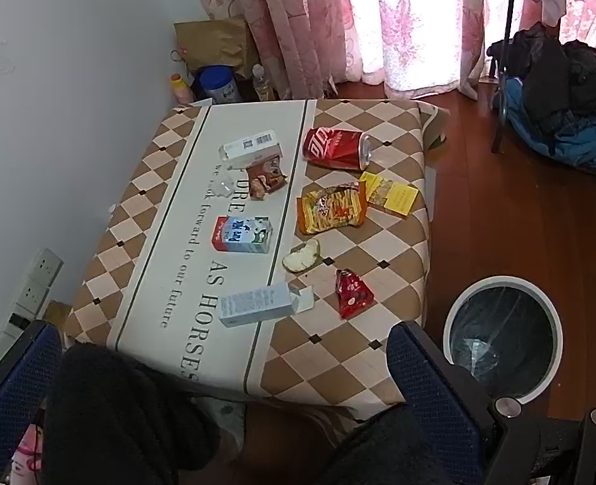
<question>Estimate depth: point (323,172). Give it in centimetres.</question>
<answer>66.1</answer>
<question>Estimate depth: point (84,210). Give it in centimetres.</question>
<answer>95.9</answer>
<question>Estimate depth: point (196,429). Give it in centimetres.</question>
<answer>61.2</answer>
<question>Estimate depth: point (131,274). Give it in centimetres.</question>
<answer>62.2</answer>
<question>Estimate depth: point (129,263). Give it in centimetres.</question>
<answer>63.5</answer>
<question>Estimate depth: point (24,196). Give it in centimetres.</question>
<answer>75.2</answer>
